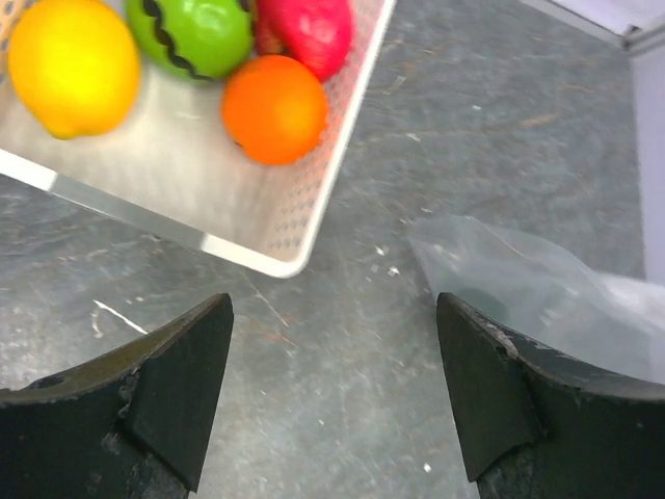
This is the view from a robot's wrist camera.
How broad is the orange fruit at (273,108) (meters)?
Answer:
roughly 0.072 m
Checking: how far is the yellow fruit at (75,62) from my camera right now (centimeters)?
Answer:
roughly 22.1 cm
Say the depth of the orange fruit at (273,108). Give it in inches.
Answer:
roughly 10.6 in
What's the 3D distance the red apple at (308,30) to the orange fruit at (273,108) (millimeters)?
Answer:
roughly 70 mm
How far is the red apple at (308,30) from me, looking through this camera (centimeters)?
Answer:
roughly 28.9 cm
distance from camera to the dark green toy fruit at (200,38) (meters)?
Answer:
roughly 0.251 m
